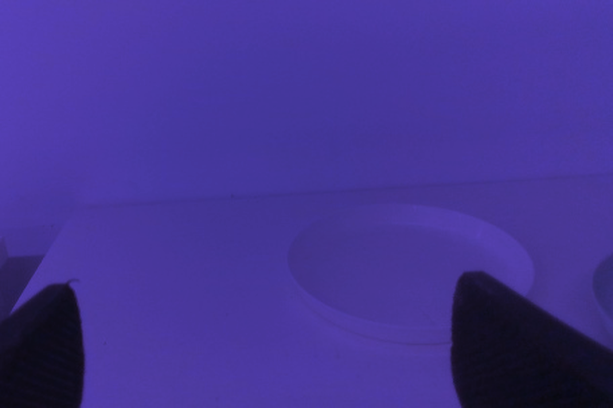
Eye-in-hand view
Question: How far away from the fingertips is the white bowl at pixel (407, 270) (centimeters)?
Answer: 39.0 cm

